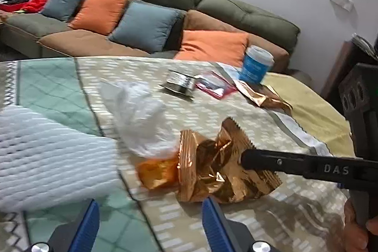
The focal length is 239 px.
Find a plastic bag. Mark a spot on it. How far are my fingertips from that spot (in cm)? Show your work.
Where the fingertips would meet: at (153, 205), depth ≈ 13.1 cm
Plastic bag: at (140, 117), depth ≈ 22.3 cm
Ahead = object depth − fingertip depth = 22.3 − 13.1 = 9.2 cm
Right of the fingertips ≈ -1.2 cm
Down from the fingertips ≈ -5.9 cm
Total distance = √(ahead² + right² + down²) = √(9.2² + (-1.2)² + (-5.9)²) = 11.0 cm
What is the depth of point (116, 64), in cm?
33.6
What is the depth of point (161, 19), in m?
1.35
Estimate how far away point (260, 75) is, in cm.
42.3
